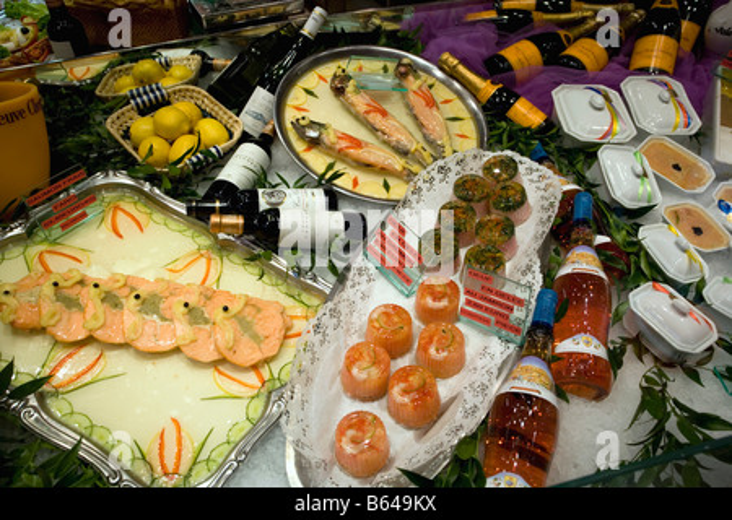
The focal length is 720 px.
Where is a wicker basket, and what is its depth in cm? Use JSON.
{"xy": [171, 98], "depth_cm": 131.9}
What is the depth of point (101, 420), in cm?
97.4
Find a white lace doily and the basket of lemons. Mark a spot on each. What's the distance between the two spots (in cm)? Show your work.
White lace doily: pixel (350, 329), depth ~ 103.6 cm
Basket of lemons: pixel (174, 127), depth ~ 124.1 cm
Difference across the image ~ 45.0 cm
Depth difference = 124.1 - 103.6 = 20.5 cm
Straight-line distance = sqrt(difference across the image**2 + depth difference**2) = sqrt(45.0**2 + 20.5**2) = 49.4 cm
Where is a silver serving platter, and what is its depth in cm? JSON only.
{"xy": [374, 54], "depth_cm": 146.8}
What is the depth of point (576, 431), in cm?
101.0
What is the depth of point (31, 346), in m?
1.019
